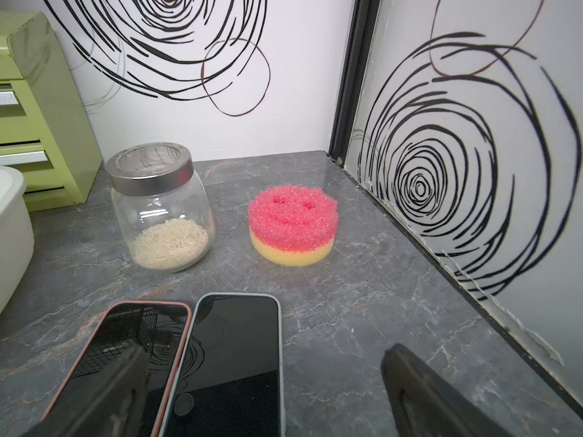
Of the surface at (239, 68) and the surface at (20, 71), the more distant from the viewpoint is the surface at (239, 68).
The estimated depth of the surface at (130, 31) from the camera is fourteen inches.
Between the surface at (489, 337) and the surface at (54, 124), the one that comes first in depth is the surface at (489, 337).
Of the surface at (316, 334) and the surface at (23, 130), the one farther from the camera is the surface at (23, 130).
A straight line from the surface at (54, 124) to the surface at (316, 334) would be fourteen inches long.
